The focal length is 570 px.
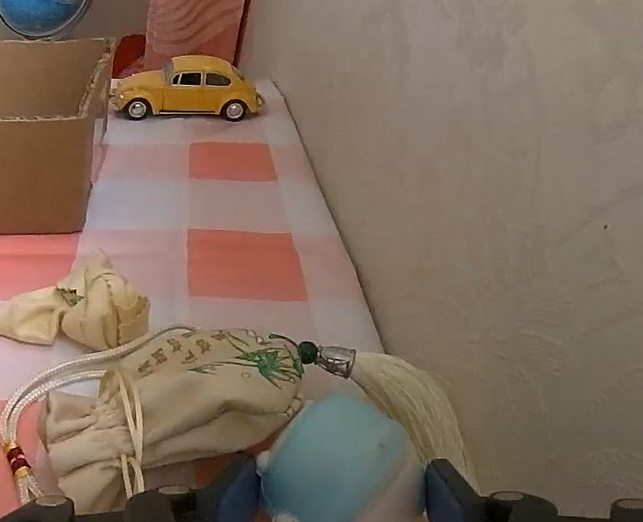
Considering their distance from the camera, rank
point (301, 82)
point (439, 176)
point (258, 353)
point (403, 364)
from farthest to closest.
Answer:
point (301, 82), point (439, 176), point (403, 364), point (258, 353)

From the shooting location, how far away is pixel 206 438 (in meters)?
0.147

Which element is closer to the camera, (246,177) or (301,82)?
(246,177)

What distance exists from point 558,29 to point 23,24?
107.4 centimetres

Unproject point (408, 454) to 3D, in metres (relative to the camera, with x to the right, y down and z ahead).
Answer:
(0.021, 0.048, 0.133)

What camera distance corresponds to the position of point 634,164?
0.120 m

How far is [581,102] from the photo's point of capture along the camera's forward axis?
14.0cm

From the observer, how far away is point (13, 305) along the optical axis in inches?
8.15

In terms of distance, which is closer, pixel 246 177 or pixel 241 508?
pixel 241 508

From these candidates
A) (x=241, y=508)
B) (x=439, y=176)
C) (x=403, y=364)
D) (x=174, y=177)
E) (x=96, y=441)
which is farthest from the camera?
(x=174, y=177)

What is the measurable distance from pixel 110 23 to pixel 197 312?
1.118m

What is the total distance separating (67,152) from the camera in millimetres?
238

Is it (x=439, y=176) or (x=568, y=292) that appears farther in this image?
(x=439, y=176)

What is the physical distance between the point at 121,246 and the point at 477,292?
0.169m

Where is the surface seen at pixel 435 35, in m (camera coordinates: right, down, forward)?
(0.047, -0.097, 0.225)

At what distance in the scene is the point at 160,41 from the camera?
31.05 inches

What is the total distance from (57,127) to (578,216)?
211mm

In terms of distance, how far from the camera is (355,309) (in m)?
0.258

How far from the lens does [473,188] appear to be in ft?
0.631

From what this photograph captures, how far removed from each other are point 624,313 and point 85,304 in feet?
0.572

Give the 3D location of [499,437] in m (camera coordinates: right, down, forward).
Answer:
(0.056, 0.054, 0.165)

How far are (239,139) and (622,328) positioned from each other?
0.316 m

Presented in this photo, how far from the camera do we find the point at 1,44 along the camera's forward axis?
30.9 cm
